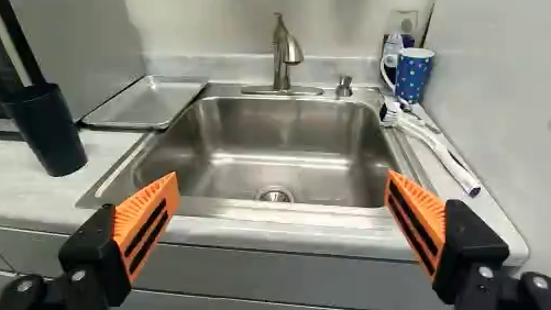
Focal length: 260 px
If this photo were rotated 90 degrees clockwise, would the black cup end up above or below the faucet?
a) below
b) above
-> b
If you walked around to the far side and faced the camera, would the black cup be on your right or left relative to the faucet?
a) right
b) left
-> a
If you slide a card upward over the picture from the bottom, which of the faucet or the black cup disappears sooner?
a) the black cup
b) the faucet
-> a
Suppose the blue dotted mug were placed in the black cup's spot. Would it appear smaller in the camera image than it does now?
a) yes
b) no
-> b
